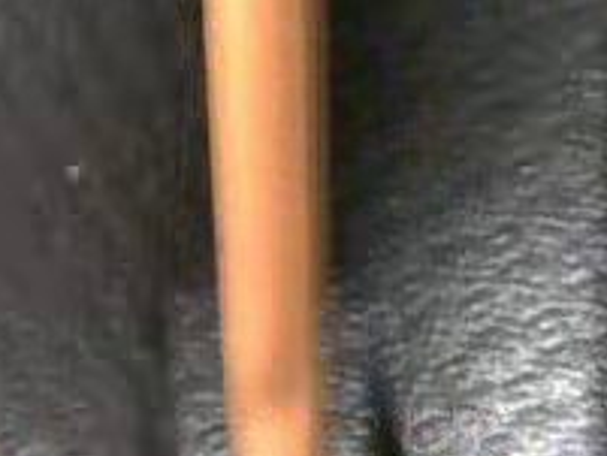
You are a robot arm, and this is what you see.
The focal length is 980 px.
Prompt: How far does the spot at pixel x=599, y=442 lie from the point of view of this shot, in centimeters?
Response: 9.6

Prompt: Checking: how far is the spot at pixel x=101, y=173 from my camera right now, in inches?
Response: 3.5

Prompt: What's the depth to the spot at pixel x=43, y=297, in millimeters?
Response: 93

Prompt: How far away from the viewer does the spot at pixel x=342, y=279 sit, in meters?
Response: 0.090

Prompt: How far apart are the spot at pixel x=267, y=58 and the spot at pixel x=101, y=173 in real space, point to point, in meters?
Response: 0.020

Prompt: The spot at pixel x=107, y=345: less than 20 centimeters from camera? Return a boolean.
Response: true

